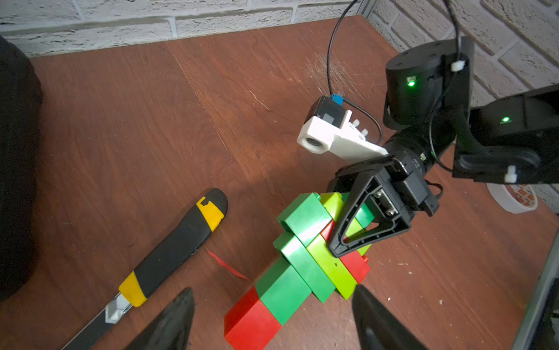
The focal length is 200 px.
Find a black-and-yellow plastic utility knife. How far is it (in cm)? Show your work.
Location: (169, 251)
Edge pixels: (137, 266), (159, 286)
Size in pixels = sqrt((159 - 137)**2 + (286 - 266)**2) = 30 px
Actual size ~ 3.1 cm
Distance = focal length * actual size / size in pixels = 200 * 3.1 / 30 = 20.7 cm
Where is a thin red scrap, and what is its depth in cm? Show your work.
Location: (226, 266)
Edge pixels: (208, 253), (243, 279)
Size in pixels = sqrt((243 - 208)**2 + (279 - 253)**2) = 44 px
Actual size ~ 5.2 cm
Distance = focal length * actual size / size in pixels = 200 * 5.2 / 44 = 23.6 cm
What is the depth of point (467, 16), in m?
0.462
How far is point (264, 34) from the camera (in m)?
0.449
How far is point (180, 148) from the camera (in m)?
0.290
